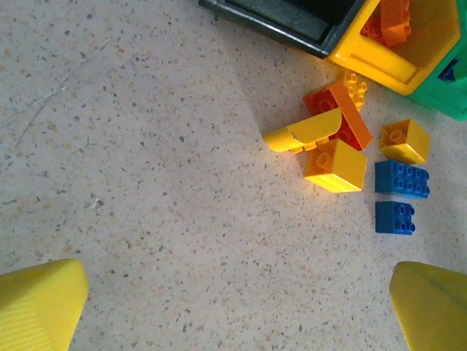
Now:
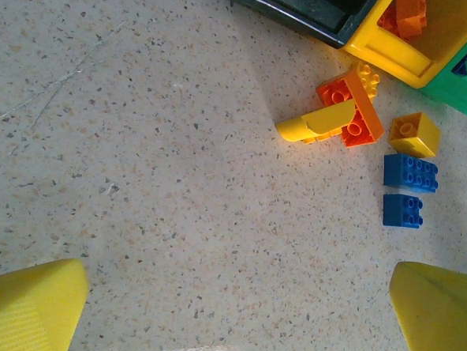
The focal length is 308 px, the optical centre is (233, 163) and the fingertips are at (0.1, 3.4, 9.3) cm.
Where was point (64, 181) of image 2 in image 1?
[48, 197]
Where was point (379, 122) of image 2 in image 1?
[366, 130]
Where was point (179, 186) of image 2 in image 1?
[165, 199]
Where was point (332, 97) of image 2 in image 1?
[319, 106]
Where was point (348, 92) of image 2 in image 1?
[334, 101]
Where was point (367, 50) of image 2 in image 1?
[352, 60]
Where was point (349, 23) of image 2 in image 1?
[333, 33]
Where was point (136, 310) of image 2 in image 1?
[123, 325]
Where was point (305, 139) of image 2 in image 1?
[293, 148]
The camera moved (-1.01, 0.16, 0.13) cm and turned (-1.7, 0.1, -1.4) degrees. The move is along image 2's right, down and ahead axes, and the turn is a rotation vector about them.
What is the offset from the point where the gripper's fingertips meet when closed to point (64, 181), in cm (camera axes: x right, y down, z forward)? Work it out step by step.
In image 1: (48, 197)
Lens distortion: small
With the camera's turn undone = (48, 197) rotated by (1.7, -0.1, 1.4) degrees = (47, 183)
Disparity in x = 47 − 64 = -17 px
Pixels from centre = 47 − 233 = -186 px
Depth = (focal length × move right − pixels from centre × move ahead) ÷ disparity = (308 × (-1.01) − (-186) × 0.13) ÷ (-17) = (-311.08 − (-24.18)) ÷ (-17) = -286.9 ÷ (-17) = 16.9 cm
Right of the camera = (x − centre x) × depth ÷ focal length = (64 − 233) × 16.9 ÷ 308 = -9.3 cm
Down from the camera = (y − centre y) × depth ÷ focal length = (181 − 163) × 16.9 ÷ 308 = 1.0 cm
From the fingertips = (right, down, depth) − fingertips = (-9.3, 1.0, 16.9) − (0.1, 3.4, 9.3) = (-9.4, -2.4, 7.6) cm
Would closing now pinch that exact spot? no
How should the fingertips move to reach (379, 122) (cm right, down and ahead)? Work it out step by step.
In image 1: (366, 130)
Lens distortion: small
With the camera's turn undone = (366, 130) rotated by (1.7, -0.1, 1.4) degrees = (367, 124)
Disparity in x = 367 − 379 = -12 px
Pixels from centre = 367 − 233 = 134 px
Depth = (focal length × move right − pixels from centre × move ahead) ÷ disparity = (308 × (-1.01) − 134 × 0.13) ÷ (-12) = (-311.08 − 17.42) ÷ (-12) = -328.5 ÷ (-12) = 27.4 cm
Right of the camera = (x − centre x) × depth ÷ focal length = (379 − 233) × 27.4 ÷ 308 = 13.0 cm
Down from the camera = (y − centre y) × depth ÷ focal length = (122 − 163) × 27.4 ÷ 308 = -3.6 cm
From the fingertips = (right, down, depth) − fingertips = (13.0, -3.6, 27.4) − (0.1, 3.4, 9.3) = (12.9, -7.0, 18.1) cm
Would closing now pinch that exact spot? no
